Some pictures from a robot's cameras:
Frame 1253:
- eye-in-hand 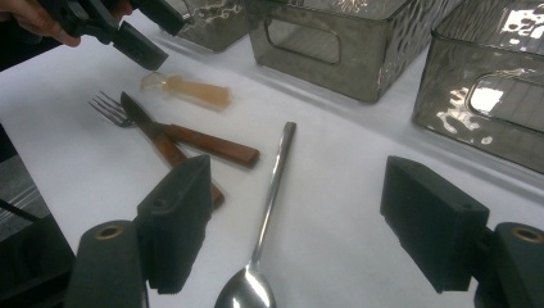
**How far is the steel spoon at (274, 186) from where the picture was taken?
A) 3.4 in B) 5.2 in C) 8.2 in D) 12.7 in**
C

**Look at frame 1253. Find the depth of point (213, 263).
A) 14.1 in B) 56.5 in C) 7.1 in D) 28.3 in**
C

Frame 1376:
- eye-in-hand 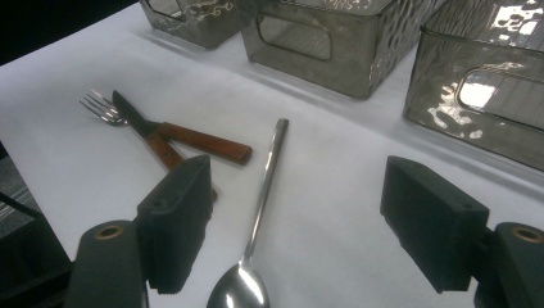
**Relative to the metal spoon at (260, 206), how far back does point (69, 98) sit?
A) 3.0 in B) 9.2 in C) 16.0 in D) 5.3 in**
D

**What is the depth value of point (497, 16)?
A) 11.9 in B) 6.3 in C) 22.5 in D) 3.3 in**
A

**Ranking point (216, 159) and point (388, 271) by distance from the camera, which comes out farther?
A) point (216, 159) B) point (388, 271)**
A

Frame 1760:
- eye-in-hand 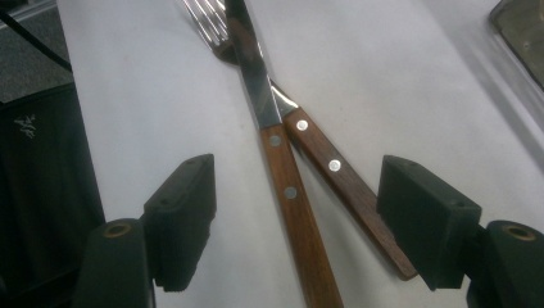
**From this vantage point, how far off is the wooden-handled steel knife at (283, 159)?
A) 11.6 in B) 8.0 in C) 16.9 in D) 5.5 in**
D

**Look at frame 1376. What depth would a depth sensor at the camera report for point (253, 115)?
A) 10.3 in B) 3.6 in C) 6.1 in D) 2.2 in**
A

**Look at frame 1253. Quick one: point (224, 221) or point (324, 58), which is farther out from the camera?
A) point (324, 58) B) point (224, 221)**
A

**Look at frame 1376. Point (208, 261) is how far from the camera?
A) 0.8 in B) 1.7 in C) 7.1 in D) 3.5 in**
C

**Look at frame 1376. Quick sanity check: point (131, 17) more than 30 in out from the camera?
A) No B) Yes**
A

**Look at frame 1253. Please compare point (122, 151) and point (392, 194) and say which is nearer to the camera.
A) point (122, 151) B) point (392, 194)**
B

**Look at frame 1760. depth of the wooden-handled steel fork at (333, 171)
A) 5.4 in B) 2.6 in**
A

